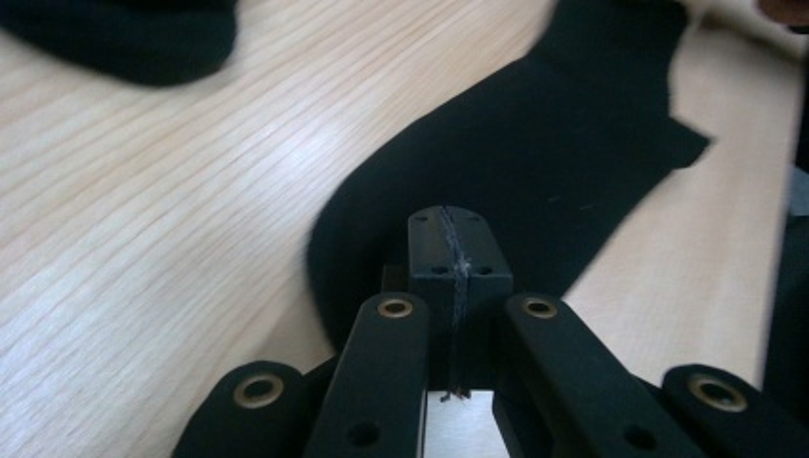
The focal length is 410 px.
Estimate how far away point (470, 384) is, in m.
0.083
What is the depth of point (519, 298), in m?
0.076
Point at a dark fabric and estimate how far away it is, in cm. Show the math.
Pixel: (542, 151)
Edge pixels: (449, 102), (582, 267)
Size in the image = √((582 − 449)² + (267 − 102)²) = 212 px
Real size ≈ 8.2 cm
Depth = focal length × real size / size in the image = 410 × 8.2 / 212 = 15.9 cm
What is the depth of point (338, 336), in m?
0.108
